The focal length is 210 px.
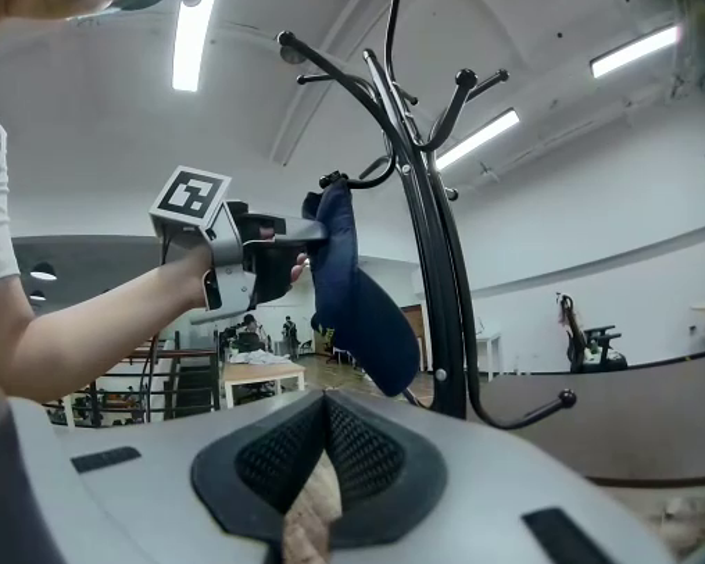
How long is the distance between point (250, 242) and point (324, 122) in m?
2.72

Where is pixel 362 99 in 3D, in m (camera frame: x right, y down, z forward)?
(0.022, -0.251, 0.241)

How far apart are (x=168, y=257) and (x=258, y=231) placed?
0.12 meters

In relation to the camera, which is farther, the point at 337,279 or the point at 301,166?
the point at 301,166

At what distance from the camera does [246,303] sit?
0.595 ft

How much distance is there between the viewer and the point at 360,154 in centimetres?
276.3

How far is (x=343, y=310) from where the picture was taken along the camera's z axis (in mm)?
205

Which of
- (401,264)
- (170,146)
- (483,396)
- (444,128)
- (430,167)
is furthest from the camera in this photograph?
(401,264)

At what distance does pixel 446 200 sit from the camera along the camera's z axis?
0.25 meters

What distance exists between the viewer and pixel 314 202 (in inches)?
10.91

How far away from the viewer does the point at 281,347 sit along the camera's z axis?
4946 mm

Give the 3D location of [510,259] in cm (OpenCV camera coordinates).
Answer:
(233.9, -34.9, 280.1)

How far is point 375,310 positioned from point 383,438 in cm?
14.8

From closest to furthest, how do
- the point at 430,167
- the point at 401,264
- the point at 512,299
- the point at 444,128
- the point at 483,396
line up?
the point at 444,128 < the point at 430,167 < the point at 483,396 < the point at 512,299 < the point at 401,264

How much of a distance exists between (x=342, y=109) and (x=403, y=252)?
2.43m

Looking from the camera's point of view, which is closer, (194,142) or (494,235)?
(194,142)

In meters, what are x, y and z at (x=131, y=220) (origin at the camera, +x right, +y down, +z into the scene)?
(-2.594, -0.788, 1.638)

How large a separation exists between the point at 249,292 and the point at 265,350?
2.89 m

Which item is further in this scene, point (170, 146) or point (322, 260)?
point (170, 146)

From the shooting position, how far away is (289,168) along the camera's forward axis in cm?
282.2

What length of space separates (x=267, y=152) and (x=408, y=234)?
9.120 ft

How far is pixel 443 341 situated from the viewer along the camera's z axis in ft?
0.72

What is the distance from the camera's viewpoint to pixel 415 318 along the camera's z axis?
4.28 m
